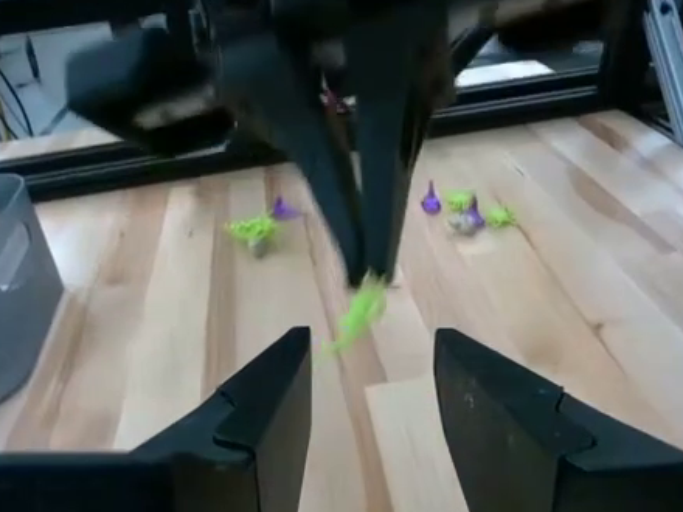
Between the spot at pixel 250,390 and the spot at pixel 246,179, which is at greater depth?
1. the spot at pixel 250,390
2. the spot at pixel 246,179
2
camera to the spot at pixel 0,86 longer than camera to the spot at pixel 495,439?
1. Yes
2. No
1
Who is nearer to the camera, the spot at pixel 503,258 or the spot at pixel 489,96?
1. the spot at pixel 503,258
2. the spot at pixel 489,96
1
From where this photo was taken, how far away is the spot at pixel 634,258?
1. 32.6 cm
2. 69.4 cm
1
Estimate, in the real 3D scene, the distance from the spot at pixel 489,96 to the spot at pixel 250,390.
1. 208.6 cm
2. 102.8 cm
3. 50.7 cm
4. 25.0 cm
3
